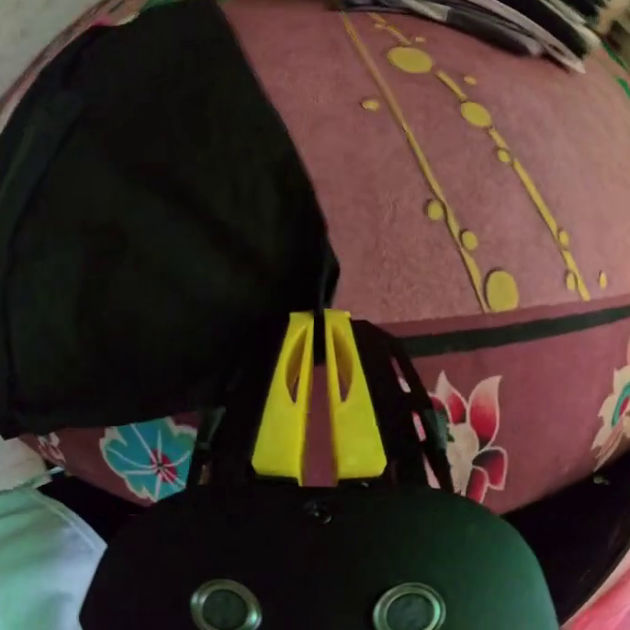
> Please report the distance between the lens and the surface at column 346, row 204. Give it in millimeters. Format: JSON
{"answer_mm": 196}
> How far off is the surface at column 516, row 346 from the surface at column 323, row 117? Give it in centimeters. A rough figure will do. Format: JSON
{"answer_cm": 26}
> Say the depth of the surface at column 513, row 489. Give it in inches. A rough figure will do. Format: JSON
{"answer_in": 7}
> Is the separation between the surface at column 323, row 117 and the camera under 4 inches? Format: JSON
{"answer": false}
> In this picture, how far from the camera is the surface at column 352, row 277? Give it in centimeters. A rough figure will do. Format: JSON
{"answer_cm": 20}
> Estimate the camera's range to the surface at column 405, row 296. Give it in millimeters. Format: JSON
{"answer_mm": 193}
